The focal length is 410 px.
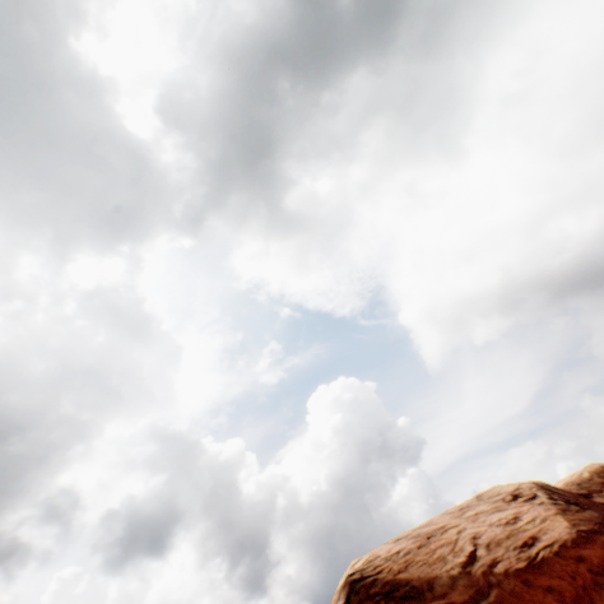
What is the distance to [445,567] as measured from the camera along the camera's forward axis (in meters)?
13.1

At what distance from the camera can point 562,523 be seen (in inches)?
524

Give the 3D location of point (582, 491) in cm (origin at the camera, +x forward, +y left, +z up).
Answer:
(1963, -1281, -852)

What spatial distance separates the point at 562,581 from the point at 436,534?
4.26 meters

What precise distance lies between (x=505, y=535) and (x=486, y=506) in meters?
3.37

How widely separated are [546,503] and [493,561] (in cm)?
367

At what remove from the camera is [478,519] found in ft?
51.1

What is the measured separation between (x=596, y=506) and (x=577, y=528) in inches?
201

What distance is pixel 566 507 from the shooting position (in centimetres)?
1479

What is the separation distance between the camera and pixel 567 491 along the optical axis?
18821 mm

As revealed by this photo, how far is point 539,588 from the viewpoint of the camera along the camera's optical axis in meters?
11.5

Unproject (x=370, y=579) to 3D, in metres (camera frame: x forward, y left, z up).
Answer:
(13.50, -2.12, -8.58)

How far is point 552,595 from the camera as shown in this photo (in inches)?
446

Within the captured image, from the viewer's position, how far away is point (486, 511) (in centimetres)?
1618

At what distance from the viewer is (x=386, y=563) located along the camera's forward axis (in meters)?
14.1

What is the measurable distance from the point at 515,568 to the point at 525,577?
33 centimetres

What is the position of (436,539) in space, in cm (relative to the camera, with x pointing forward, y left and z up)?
(1468, -457, -801)

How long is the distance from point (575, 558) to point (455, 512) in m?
6.15
